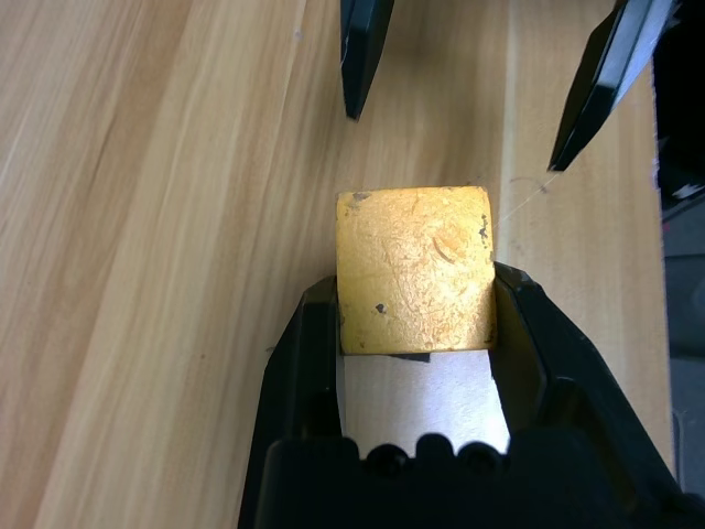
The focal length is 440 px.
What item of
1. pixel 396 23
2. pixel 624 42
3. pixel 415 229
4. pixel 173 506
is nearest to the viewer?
pixel 415 229

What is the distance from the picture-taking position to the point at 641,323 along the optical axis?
0.772 ft

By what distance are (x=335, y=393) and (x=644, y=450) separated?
0.05 metres

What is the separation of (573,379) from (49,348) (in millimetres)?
270

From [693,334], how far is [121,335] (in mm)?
427

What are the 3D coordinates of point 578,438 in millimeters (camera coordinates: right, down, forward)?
(32, 24, 61)

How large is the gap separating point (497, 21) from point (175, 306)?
0.27 metres

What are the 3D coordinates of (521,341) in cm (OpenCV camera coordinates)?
(3.6, 1.6, 9.2)

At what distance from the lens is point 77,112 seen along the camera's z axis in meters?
0.28

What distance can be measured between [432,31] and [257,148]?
0.14 m

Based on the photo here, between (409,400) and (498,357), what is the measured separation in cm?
13.3

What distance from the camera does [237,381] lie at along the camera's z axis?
23.7 cm

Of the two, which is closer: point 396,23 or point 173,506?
point 173,506

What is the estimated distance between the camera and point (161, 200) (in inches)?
10.50

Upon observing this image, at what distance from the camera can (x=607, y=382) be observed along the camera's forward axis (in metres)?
0.08

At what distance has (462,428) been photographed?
225 mm

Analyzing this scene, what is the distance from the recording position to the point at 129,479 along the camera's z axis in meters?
0.22

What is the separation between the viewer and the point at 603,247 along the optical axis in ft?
0.81

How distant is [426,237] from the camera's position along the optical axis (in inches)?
4.34

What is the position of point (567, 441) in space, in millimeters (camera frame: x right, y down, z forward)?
(30, 25, 60)

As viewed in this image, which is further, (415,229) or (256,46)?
(256,46)

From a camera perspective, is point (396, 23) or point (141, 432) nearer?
point (141, 432)

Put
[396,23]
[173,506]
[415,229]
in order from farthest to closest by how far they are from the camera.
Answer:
[396,23]
[173,506]
[415,229]
